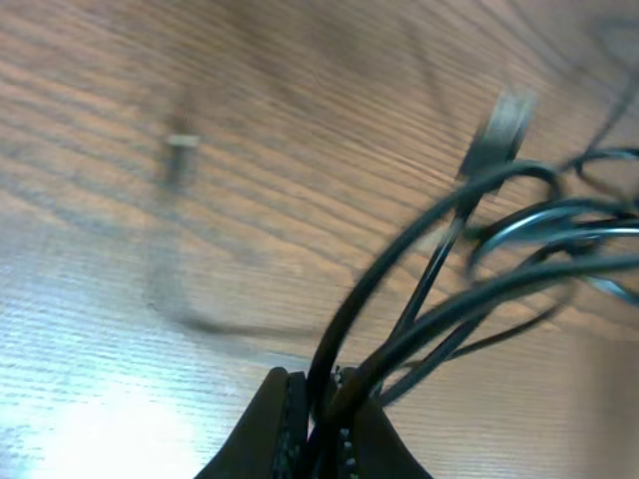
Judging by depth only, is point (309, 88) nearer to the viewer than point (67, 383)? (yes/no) no
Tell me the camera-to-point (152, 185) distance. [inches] 9 inches
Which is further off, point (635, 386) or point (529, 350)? point (635, 386)
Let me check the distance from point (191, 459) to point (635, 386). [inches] 16 inches
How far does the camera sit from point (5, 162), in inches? 8 inches
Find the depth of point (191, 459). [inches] 10 inches
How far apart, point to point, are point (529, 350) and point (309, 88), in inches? 11 inches
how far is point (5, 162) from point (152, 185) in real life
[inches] 3 inches
